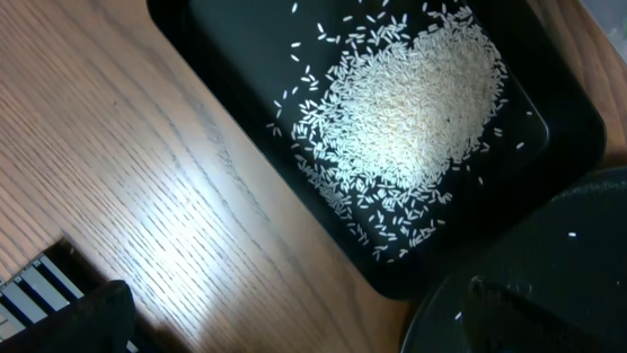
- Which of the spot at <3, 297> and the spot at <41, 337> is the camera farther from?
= spot at <3, 297>
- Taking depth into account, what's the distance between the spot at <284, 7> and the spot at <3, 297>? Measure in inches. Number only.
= 11.6
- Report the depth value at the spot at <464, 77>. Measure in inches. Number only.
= 10.4
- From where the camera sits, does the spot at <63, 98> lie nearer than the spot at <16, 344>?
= no
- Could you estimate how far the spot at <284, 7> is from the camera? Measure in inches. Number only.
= 9.9
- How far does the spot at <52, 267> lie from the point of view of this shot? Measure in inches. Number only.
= 10.2
